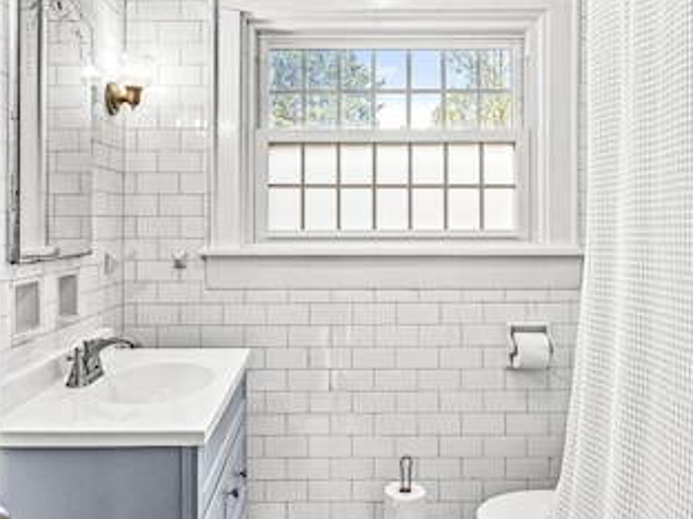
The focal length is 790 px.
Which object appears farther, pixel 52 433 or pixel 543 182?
pixel 543 182

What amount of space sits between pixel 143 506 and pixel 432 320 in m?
1.42

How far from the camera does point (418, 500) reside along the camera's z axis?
8.60 feet

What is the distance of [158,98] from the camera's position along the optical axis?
2.76m

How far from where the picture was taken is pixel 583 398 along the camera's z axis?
1.79 metres

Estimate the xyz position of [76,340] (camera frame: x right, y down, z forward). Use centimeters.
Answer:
(-79, 24, 232)

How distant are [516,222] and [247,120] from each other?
1.06m

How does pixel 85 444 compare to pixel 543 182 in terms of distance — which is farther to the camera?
pixel 543 182

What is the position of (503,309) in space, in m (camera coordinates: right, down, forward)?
(0.55, 0.17, 2.83)

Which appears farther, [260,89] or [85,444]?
[260,89]

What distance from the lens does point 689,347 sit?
132 cm

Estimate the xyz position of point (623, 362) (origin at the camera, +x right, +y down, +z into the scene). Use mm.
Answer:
(536, 198, 1562)

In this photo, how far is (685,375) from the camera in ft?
4.35

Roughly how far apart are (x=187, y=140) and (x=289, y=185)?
426 millimetres

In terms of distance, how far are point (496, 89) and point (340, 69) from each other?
0.59 m

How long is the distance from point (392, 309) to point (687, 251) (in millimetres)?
1565

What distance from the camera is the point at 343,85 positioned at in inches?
116

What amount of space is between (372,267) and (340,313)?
0.20 metres

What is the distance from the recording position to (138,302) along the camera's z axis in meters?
2.79

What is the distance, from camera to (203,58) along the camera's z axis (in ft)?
9.04

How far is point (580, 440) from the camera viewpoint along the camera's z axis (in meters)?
1.77
